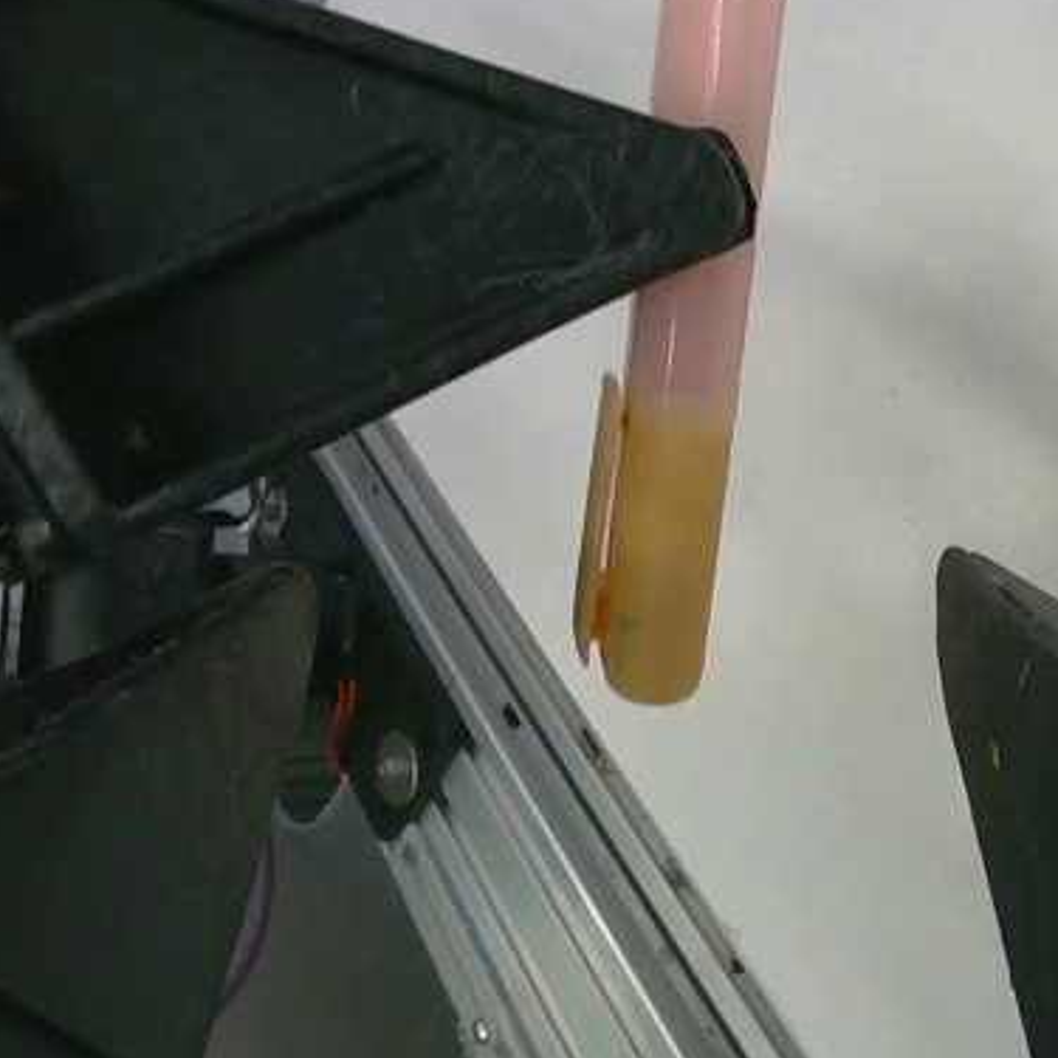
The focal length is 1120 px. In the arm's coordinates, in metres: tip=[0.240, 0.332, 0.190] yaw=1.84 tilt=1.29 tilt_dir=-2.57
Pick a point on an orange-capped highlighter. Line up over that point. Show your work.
Orange-capped highlighter: at (658, 489)
Where the gripper would land: (653, 587)
Gap right in the picture: about 0.006 m
Gap up in the picture: about 0.012 m
Picture right, in the arm's axes = (cos(yaw), sin(yaw)) = (cos(1.84), sin(1.84)) = (-0.266, 0.964)
Picture up, in the arm's axes = (-sin(yaw), cos(yaw)) = (-0.964, -0.266)
Move = gap right * picture right + gap up * picture up = 0.006 * (-0.266, 0.964) + 0.012 * (-0.964, -0.266) = (-0.013, 0.003) m
Goal = tip + move = (0.240, 0.332) + (-0.013, 0.003) = (0.227, 0.335) m
Distance to move = sqrt((-0.013)^2 + 0.003^2) = 0.013 m
Lined up already (within 0.02 m)? 0.013 < 0.02, so yes
